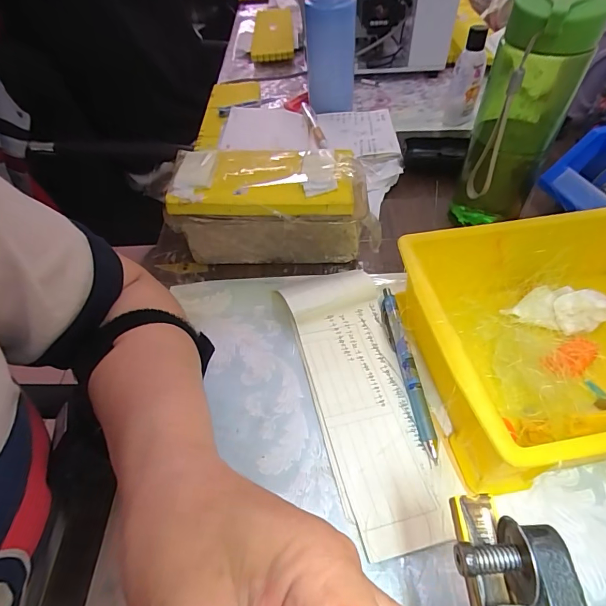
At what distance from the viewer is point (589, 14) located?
0.271m

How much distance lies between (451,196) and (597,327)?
21.3 cm

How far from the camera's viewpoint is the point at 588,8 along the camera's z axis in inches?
10.69

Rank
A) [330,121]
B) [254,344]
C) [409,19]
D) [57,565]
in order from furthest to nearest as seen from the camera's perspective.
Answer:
[409,19] > [330,121] > [254,344] > [57,565]

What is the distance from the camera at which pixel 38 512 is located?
0.211m

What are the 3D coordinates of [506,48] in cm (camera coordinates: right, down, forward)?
(15.8, -19.7, 31.1)

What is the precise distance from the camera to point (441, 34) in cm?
61.7

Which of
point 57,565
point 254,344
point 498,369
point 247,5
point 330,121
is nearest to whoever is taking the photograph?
point 57,565

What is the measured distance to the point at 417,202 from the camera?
46.5cm

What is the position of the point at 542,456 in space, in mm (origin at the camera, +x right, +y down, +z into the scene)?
(120, 77, 201)

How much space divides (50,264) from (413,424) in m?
0.247

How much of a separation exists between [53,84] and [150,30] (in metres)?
0.211

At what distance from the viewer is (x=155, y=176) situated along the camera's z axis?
0.848 meters

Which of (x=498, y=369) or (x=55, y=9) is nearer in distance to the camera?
(x=498, y=369)

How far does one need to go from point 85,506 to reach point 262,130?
20.95 inches

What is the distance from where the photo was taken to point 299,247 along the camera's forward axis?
1.254ft

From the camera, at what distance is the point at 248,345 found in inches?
13.25

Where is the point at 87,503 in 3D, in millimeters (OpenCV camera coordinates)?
(-141, 131, 262)

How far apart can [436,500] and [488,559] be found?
5.14 inches

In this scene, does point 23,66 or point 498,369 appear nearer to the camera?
point 498,369

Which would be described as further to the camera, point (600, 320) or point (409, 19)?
point (409, 19)

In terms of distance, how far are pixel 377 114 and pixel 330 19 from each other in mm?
135

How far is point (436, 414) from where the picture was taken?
0.966ft
